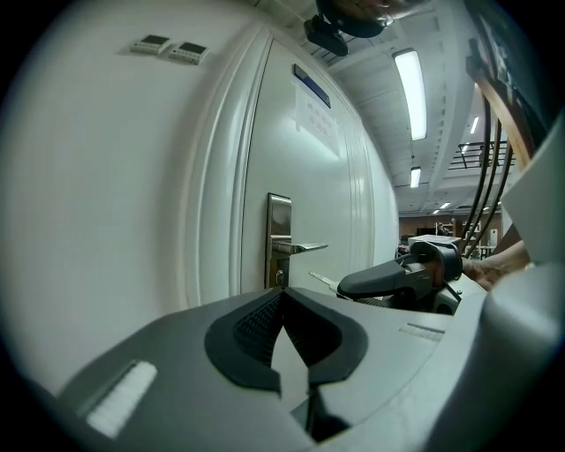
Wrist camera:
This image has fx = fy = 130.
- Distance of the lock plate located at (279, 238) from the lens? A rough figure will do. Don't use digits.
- twelve inches
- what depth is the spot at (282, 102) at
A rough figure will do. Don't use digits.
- thirteen inches
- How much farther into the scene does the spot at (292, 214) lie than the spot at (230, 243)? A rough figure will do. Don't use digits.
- five inches
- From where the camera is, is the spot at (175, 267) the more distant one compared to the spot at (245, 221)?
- no
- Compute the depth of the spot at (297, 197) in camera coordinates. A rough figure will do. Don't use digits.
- fourteen inches
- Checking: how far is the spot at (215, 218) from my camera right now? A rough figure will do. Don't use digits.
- eight inches
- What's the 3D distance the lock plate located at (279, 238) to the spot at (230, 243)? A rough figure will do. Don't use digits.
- four inches
